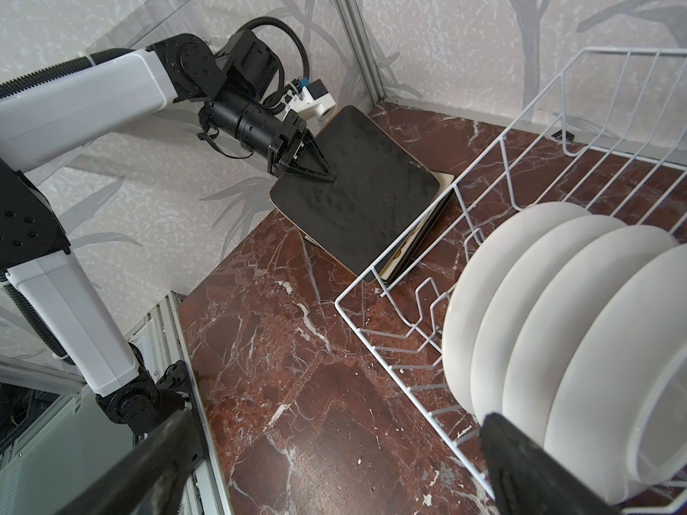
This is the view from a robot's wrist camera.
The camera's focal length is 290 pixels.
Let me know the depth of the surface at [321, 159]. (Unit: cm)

The surface at [321, 159] sits about 44.5 cm away.

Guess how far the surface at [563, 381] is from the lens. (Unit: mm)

177 mm.

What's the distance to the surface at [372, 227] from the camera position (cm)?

Looks like 45.6 cm.

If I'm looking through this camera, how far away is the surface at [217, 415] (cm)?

I'd estimate 47.6 cm.

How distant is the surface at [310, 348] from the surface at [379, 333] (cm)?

Around 12.0 cm, point to point.

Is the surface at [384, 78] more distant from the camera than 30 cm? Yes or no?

yes

